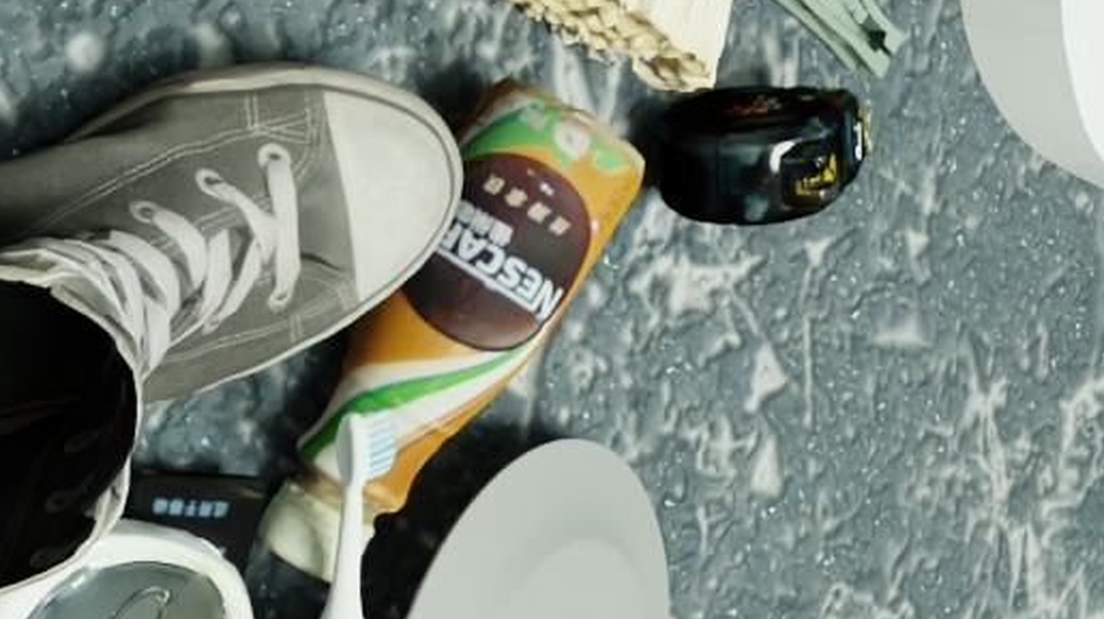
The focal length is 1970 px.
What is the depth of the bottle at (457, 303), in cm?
62.9
